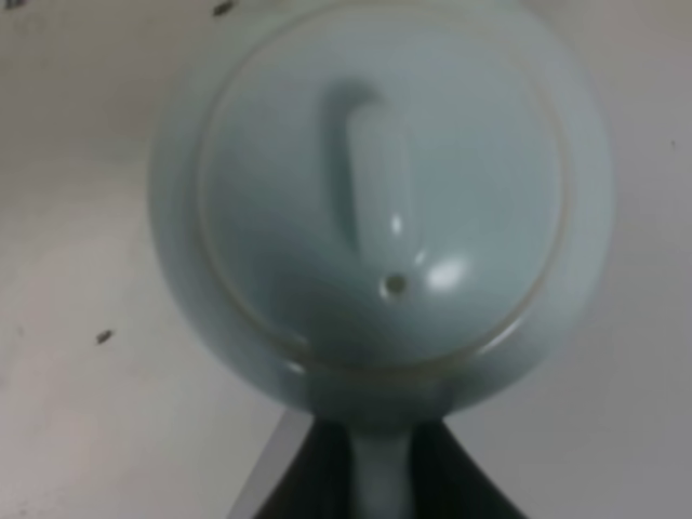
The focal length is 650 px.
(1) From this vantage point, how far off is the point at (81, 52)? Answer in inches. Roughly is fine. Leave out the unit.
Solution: 8
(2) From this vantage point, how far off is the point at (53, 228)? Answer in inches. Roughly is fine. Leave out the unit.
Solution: 9
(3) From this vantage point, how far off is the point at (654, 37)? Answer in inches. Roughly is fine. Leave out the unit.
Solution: 15
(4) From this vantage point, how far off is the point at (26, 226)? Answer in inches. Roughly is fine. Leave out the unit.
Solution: 9
